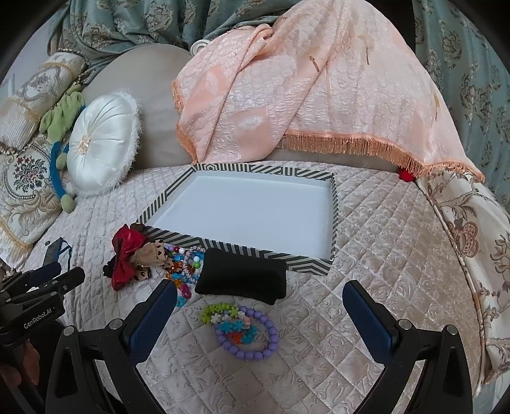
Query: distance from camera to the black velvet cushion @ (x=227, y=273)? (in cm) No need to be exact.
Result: 22 cm
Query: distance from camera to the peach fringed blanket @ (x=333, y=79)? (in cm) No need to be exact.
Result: 36 cm
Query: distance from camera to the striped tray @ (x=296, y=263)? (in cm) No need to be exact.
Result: 24 cm
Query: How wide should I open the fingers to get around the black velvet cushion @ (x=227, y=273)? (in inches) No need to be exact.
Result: 2 in
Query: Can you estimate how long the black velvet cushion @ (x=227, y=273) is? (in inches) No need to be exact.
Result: 4 in
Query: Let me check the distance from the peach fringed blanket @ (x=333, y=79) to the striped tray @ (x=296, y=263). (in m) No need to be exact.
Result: 0.45 m
